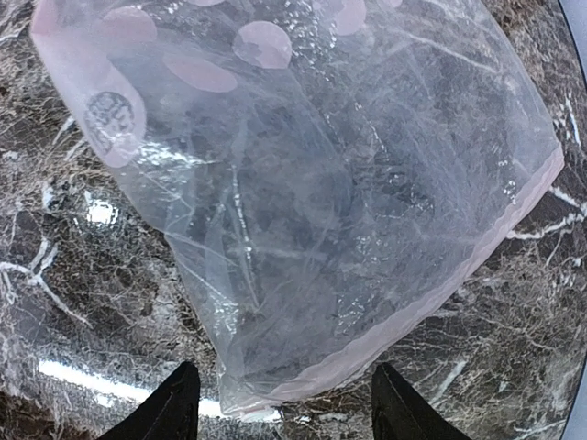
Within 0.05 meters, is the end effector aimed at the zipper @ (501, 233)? No.
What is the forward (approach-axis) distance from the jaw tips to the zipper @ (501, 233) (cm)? About 7.6 centimeters.
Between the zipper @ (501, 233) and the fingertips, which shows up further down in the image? The fingertips.
